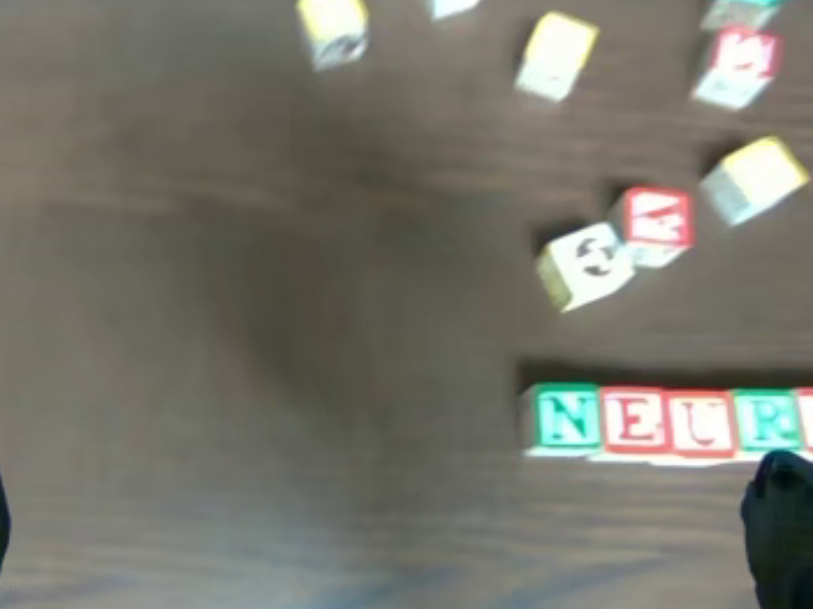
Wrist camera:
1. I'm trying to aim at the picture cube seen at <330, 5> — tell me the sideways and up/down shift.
left 2.2 centimeters / up 0.1 centimeters
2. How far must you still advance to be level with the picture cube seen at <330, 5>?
35.4 centimeters
